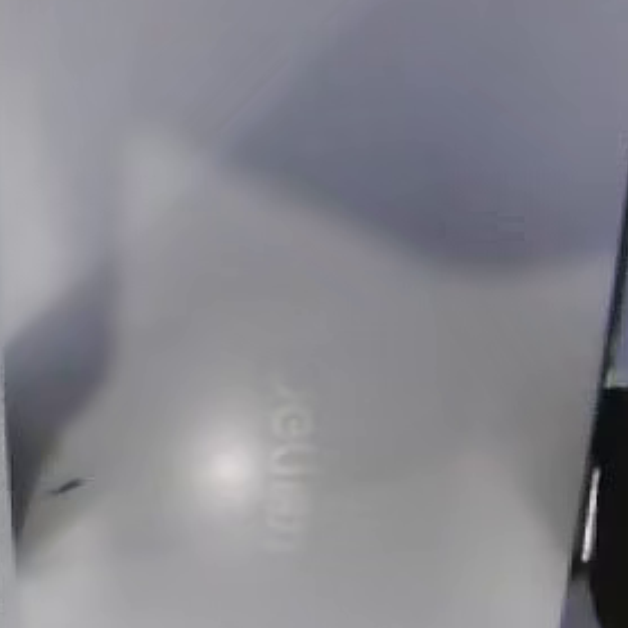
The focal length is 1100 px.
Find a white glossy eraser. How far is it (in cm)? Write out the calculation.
Location: (316, 255)
Endpoints: (12, 282), (613, 282)
Apparent size = 613 - 12 = 601 px
Actual size ~ 6.0 cm
Depth = focal length * actual size / apparent size = 1100 * 6.0 / 601 = 11.0 cm
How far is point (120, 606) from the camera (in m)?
0.126
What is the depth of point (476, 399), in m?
0.114
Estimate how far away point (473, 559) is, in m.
0.122
